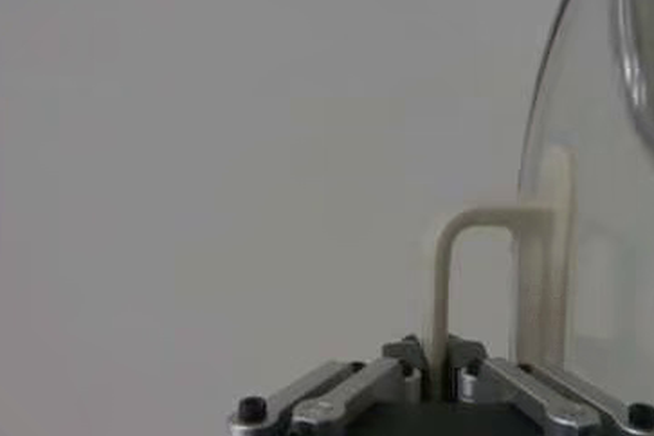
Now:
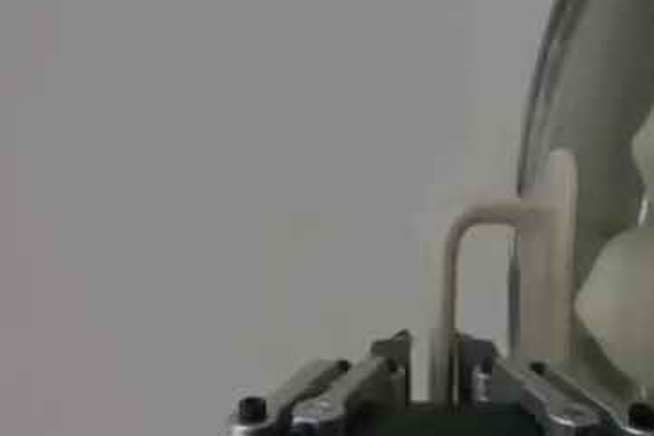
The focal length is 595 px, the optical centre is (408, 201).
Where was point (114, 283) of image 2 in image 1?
[201, 82]
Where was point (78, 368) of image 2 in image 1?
[167, 164]
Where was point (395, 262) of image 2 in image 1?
[469, 59]
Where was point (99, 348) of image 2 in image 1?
[187, 145]
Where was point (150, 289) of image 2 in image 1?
[234, 87]
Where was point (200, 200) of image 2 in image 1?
[282, 0]
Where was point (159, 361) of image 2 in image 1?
[243, 157]
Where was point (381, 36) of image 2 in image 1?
out of view
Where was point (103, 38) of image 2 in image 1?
out of view
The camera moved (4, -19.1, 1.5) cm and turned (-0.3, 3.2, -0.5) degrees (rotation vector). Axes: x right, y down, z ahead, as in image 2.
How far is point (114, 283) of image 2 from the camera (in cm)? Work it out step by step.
Same point in image 1: (201, 82)
Lens distortion: small
Corrected for the turn = (201, 82) rotated by (0.3, -3.2, 0.5) degrees = (164, 74)
Shift in y = 74 − 283 = -209 px
Pixels from centre = 74 − 201 = -127 px
Depth = (focal length × move down − pixels from centre × move ahead) ÷ shift = (595 × (-19.1) − (-127) × 1.5) ÷ (-209) = (-11364.5 − (-190.5)) ÷ (-209) = -11174 ÷ (-209) = 53.5 cm
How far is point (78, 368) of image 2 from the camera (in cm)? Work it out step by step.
Same point in image 1: (167, 164)
Lens distortion: small
Corrected for the turn = (167, 164) rotated by (0.3, -3.2, 0.5) degrees = (128, 158)
Shift in y = 158 − 368 = -210 px
Pixels from centre = 158 − 201 = -43 px
Depth = (focal length × move down − pixels from centre × move ahead) ÷ shift = (595 × (-19.1) − (-43) × 1.5) ÷ (-210) = (-11364.5 − (-64.5)) ÷ (-210) = -11300 ÷ (-210) = 53.8 cm
